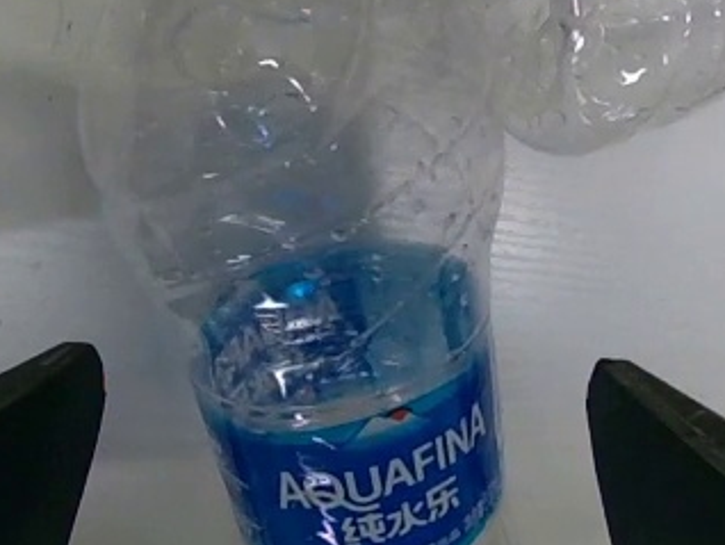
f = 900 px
Along the depth axis, point column 662, row 39 lies beyond the Aquafina bottle at column 354, row 468 by five centimetres.
Along the depth axis, point column 204, row 331 lies beyond point column 691, row 402 by five centimetres.
The segment joining point column 411, row 3 and the Aquafina bottle at column 354, row 468 has a length of nine centimetres.
